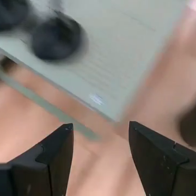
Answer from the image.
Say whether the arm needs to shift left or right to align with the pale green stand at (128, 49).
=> Right
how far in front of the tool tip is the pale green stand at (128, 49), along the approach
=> 12.6cm
